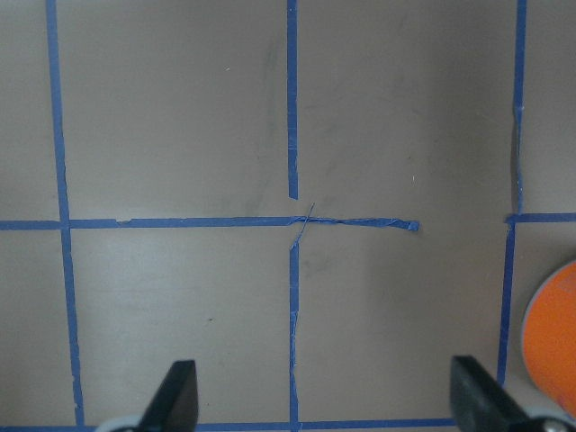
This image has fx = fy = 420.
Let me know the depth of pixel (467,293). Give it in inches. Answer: 18.0
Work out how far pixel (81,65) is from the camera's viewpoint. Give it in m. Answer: 0.424
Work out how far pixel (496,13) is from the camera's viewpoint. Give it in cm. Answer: 42.5
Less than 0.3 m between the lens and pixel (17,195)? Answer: No
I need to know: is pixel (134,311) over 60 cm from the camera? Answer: No
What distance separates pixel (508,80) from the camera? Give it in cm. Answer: 43.3
